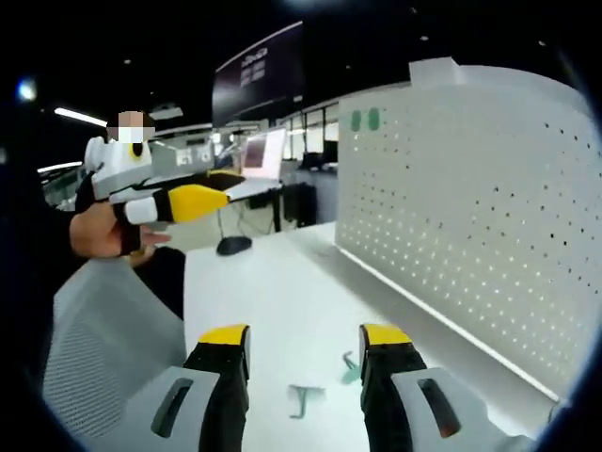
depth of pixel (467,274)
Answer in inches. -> 8.4 in
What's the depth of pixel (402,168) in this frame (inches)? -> 11.5 in
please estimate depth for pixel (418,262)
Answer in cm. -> 29.9 cm
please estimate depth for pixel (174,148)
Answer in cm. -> 422.7 cm
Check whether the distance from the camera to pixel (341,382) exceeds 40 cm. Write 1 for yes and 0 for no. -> 0
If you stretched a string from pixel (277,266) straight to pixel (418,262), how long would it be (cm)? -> 29.0 cm
